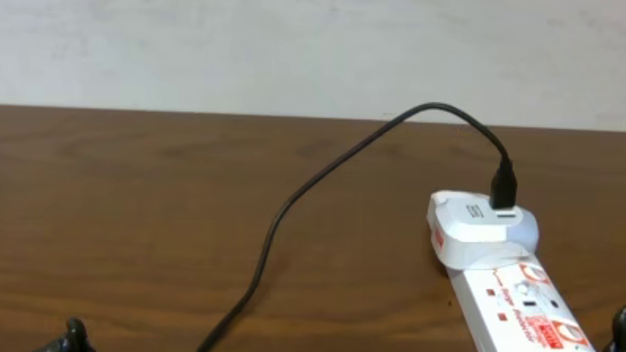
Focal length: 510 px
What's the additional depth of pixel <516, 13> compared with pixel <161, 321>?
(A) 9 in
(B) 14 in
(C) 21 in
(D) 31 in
(A) 9 in
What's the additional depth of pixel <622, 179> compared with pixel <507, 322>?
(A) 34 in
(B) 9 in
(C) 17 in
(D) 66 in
(B) 9 in
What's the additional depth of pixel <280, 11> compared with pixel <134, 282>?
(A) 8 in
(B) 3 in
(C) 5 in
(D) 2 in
(A) 8 in
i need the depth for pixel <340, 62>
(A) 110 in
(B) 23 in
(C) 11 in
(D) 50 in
(B) 23 in
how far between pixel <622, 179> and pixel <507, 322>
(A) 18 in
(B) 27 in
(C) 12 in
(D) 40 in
(C) 12 in
